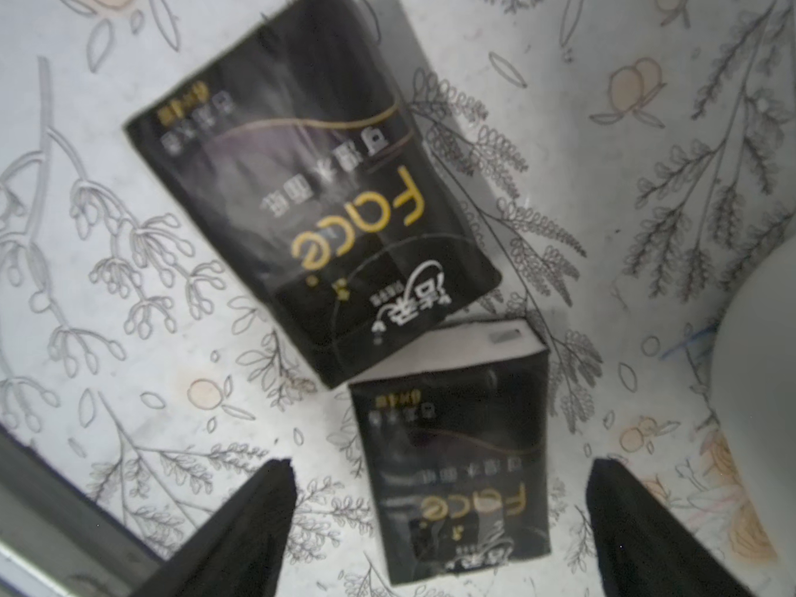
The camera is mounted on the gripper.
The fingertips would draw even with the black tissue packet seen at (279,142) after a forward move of 0.7 centimeters.
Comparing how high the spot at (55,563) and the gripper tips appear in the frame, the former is lower.
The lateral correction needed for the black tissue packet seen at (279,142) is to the left.
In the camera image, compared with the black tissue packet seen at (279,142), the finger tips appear lower.
